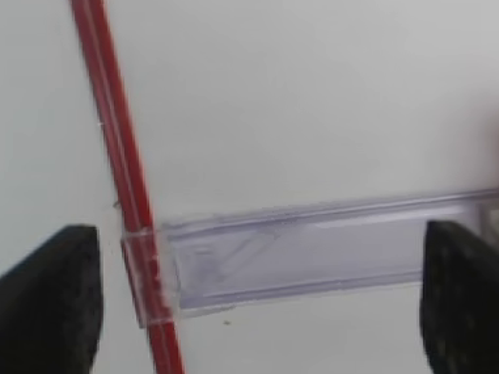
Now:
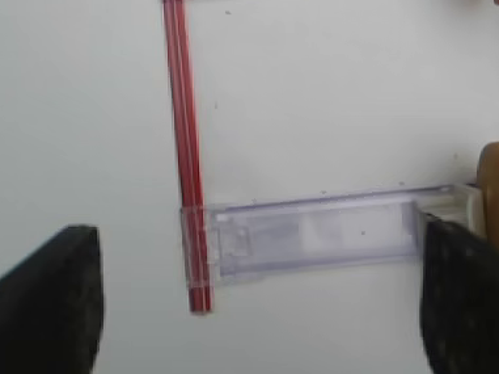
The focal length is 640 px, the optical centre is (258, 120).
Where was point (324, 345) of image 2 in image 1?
out of view
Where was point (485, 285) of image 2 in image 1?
on the gripper
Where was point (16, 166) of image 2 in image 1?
out of view
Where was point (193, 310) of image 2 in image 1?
out of view
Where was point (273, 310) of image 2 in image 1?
out of view
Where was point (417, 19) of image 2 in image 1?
hidden
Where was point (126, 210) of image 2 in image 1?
out of view
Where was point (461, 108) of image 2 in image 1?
out of view
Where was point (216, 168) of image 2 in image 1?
out of view
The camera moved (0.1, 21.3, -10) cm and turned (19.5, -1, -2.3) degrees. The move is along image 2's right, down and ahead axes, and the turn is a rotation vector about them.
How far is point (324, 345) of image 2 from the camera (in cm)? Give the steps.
In image 1: out of view, so can't triangulate
Estimated depth ≈ 31.3 cm
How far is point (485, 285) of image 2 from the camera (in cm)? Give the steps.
In image 1: it moves with the camera, so can't triangulate
Estimated depth ≈ 9.5 cm
